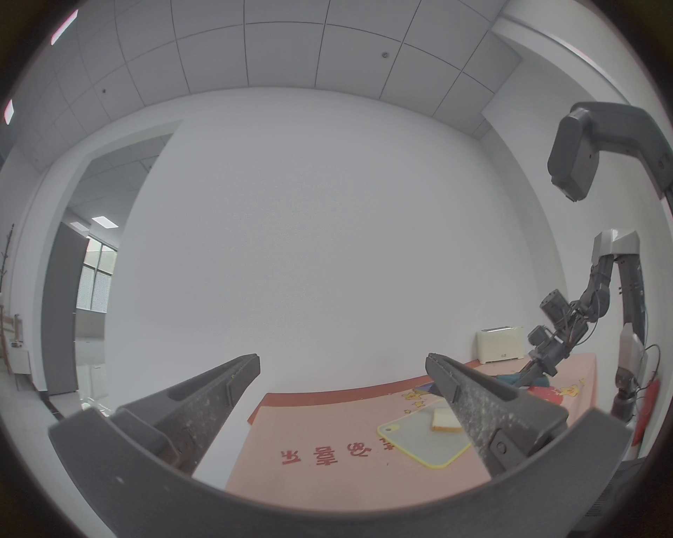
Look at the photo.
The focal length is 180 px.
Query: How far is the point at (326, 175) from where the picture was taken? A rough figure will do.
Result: 29 inches
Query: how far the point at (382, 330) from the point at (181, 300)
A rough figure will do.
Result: 30 inches
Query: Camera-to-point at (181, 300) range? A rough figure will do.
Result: 20 inches
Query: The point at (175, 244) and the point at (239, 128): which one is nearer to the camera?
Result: the point at (175, 244)
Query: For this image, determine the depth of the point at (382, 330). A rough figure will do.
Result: 28 inches
